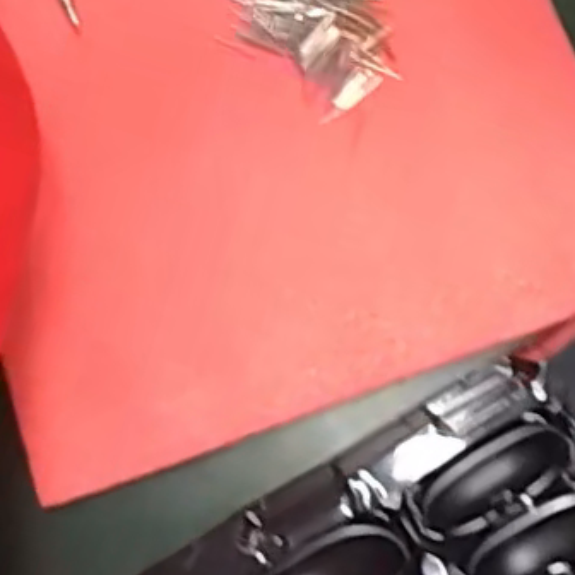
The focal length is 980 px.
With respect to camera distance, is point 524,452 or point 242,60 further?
point 242,60

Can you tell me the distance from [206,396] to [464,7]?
19.7 cm

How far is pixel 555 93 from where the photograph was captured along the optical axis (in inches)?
16.02

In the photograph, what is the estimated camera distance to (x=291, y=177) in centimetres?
41.3

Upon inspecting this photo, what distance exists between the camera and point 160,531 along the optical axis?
0.394 meters

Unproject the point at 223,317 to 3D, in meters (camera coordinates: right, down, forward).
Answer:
(-0.026, 0.012, 0.406)

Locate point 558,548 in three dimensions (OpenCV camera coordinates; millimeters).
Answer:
(99, 95, 364)

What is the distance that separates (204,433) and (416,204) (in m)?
0.127

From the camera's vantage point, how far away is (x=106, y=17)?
423 mm

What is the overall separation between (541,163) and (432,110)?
0.051m

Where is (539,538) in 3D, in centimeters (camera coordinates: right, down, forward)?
(9.3, 9.2, 36.5)

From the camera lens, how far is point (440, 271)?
1.315 ft

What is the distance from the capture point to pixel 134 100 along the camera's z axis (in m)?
0.422

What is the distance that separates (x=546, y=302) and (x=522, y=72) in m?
0.098

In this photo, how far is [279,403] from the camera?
15.50 inches

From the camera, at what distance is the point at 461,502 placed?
1.216ft

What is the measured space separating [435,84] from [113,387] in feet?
0.603

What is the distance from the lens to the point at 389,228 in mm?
406

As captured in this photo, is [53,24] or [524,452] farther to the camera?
[53,24]

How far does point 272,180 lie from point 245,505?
5.21 inches
